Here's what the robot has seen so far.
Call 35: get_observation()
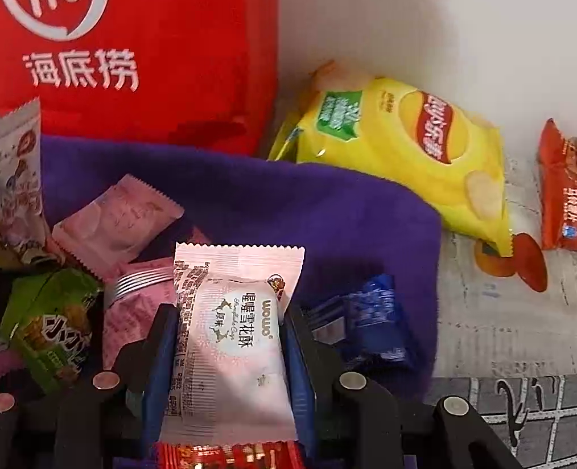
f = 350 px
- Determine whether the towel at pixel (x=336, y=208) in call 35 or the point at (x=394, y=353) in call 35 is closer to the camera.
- the point at (x=394, y=353) in call 35
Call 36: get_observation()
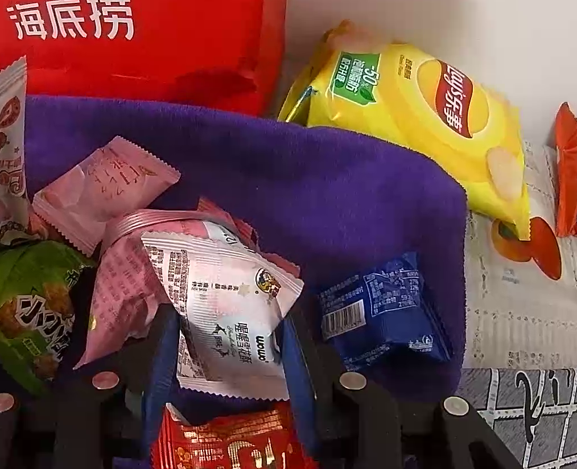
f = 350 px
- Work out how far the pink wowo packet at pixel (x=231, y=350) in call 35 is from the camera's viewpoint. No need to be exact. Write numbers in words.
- four inches
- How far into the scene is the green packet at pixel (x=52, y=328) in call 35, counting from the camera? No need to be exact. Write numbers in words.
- five inches
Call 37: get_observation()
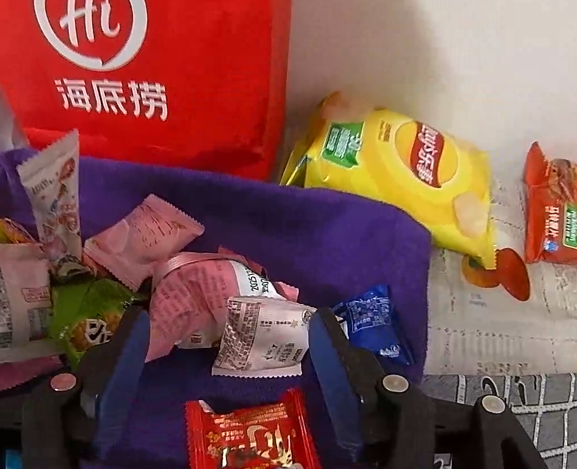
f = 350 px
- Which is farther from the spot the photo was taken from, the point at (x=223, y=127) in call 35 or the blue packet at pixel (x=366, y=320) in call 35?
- the point at (x=223, y=127) in call 35
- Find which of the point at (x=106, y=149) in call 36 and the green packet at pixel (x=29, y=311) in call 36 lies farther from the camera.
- the point at (x=106, y=149) in call 36
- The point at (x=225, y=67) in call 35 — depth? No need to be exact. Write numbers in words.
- six inches
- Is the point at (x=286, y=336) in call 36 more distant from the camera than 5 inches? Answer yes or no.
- no
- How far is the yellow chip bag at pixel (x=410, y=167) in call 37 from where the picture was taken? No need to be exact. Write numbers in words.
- ten inches
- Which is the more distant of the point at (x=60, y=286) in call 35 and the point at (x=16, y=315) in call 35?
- the point at (x=60, y=286) in call 35
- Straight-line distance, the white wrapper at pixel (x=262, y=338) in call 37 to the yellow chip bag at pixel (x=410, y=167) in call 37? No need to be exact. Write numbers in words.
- seven inches
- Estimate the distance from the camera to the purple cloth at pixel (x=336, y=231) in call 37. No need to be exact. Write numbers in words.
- ten inches
